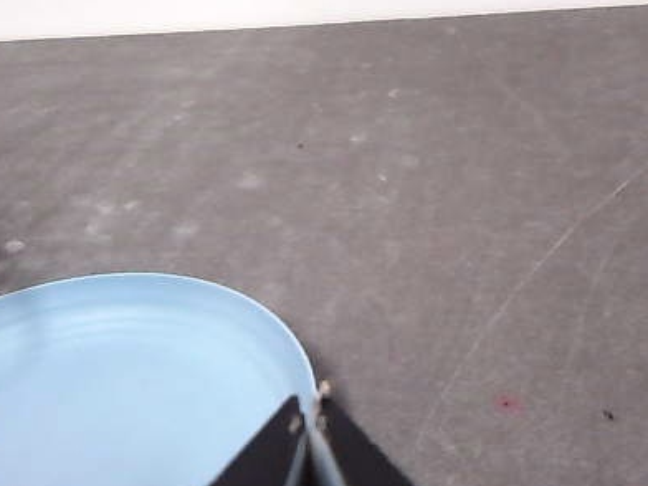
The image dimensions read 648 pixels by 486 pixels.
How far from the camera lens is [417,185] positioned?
1.456 ft

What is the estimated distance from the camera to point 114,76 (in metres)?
0.677

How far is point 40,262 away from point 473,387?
0.252m

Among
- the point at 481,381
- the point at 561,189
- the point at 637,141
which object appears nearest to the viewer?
the point at 481,381

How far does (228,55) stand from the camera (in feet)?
2.284

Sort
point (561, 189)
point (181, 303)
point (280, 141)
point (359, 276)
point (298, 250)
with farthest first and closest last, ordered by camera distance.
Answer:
1. point (280, 141)
2. point (561, 189)
3. point (298, 250)
4. point (359, 276)
5. point (181, 303)

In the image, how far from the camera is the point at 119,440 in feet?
0.949

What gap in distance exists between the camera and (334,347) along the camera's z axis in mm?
328

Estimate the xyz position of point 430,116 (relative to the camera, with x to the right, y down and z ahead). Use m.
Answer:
(0.075, -0.089, 0.528)

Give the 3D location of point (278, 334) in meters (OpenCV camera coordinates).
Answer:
(-0.019, 0.038, 0.307)

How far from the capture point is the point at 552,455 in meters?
0.267

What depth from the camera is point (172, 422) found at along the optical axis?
29.5cm

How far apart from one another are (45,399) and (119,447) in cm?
5.0

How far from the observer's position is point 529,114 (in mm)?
513

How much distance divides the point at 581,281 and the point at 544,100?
0.722 ft

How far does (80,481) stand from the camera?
0.896ft

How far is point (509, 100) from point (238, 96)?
21.1cm

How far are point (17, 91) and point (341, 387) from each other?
0.496 meters

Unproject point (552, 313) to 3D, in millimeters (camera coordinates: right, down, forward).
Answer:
(101, 31, 332)

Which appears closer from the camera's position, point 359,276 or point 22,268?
point 359,276

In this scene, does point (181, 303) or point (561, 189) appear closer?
point (181, 303)

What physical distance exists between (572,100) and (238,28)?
376 mm
